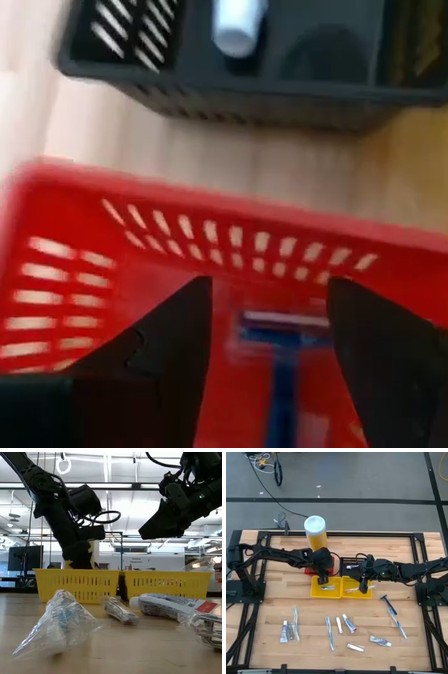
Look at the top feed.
From the end effector fingertips to the razor at (277, 361) it is forty-one millimetres.
To bring the tool in line with the red basket at (153, 276), nudge it left.
The red basket at (153, 276) lies at roughly one hundred fifty millimetres from the camera.
